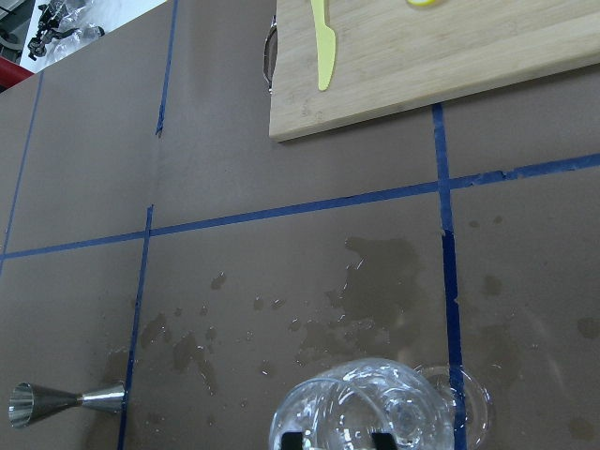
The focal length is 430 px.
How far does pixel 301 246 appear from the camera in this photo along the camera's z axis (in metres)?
0.457

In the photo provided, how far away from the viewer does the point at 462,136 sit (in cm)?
39.3

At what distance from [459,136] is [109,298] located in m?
0.500

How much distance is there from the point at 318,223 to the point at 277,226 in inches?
2.07

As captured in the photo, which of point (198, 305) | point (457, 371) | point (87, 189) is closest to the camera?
point (457, 371)

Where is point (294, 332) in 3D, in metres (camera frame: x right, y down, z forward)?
(-0.006, 0.109, 0.436)

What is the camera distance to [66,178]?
750mm

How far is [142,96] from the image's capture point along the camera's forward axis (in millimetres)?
685

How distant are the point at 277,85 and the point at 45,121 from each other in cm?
58.1

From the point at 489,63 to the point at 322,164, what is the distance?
0.184 meters

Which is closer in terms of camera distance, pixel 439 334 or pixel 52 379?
pixel 439 334

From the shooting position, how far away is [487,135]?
0.382 metres

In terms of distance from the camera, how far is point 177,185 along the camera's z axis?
0.588 m

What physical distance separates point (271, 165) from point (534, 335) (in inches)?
12.47

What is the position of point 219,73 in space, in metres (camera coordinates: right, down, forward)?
(-0.112, -0.207, 0.598)

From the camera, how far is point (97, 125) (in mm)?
738

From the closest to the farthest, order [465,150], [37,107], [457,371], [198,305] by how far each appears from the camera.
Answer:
[457,371]
[465,150]
[198,305]
[37,107]

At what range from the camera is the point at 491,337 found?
0.341 metres

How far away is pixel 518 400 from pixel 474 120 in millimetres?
235

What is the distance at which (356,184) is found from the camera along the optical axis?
0.440 m

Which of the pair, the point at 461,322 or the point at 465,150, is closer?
the point at 461,322

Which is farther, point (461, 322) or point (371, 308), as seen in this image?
point (371, 308)

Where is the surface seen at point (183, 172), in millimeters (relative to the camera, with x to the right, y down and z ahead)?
(-160, -69, 588)
